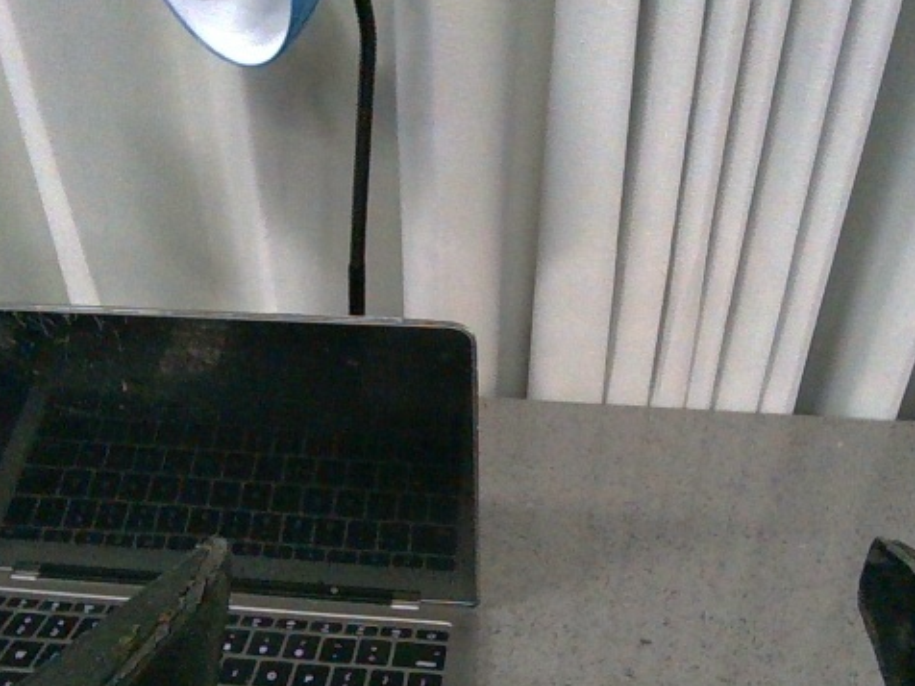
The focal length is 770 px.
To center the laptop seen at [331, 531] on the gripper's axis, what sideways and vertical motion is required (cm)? Left: 7.9 centimeters; down: 18.1 centimeters
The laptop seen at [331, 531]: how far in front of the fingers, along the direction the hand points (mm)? 219 millimeters
